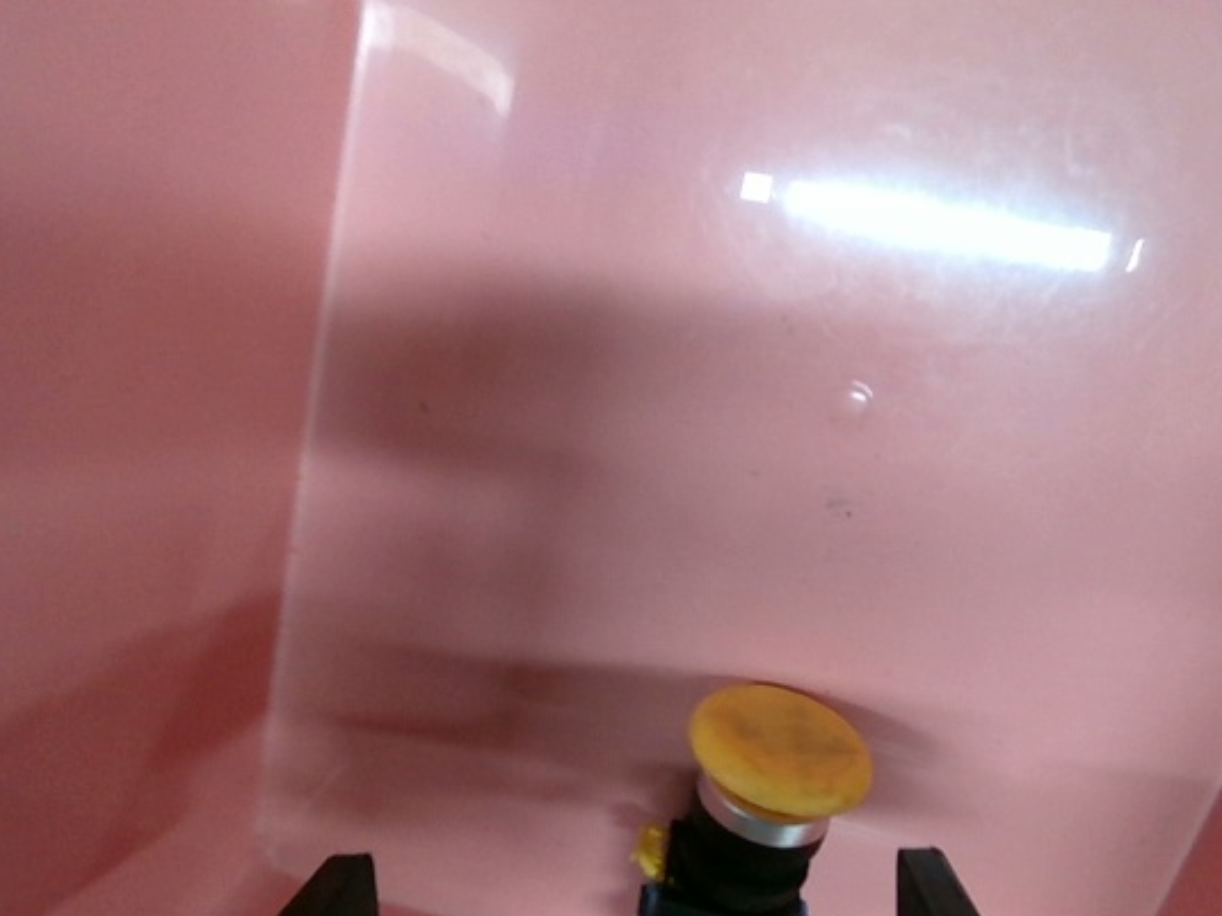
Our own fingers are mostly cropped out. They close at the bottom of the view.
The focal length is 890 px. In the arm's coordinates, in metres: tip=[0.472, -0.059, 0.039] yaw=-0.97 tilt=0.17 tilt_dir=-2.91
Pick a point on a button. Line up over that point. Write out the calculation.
Button: pixel (748, 889)
Spot straight below the gripper: (659, 761)
Error right in the image: about 0.020 m
Error up in the image: about -0.013 m
Image right, in the arm's axes = (cos(yaw), sin(yaw)) = (cos(-0.97), sin(-0.97)) = (0.565, -0.825)
Image up, in the arm's axes = (-sin(yaw), cos(yaw)) = (0.825, 0.565)
Move = error right * image right + error up * image up = 0.020 * (0.565, -0.825) + (-0.013) * (0.825, 0.565) = (0.001, -0.024) m
New position = tip + move = (0.472, -0.059) + (0.001, -0.024) = (0.473, -0.083) m
Distance to move = sqrt(0.001^2 + (-0.024)^2) = 0.024 m
Lined up before the move (within 0.02 m)? 0.024 >= 0.02, so no
